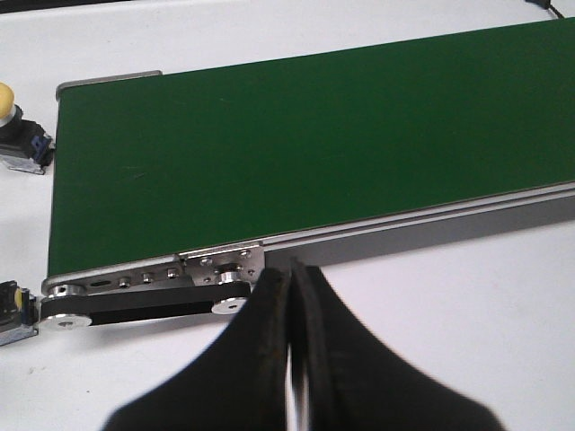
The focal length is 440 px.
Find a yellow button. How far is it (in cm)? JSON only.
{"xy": [6, 94], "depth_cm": 32.3}
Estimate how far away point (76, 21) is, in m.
0.47
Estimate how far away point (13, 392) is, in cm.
29.2
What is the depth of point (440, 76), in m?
0.34
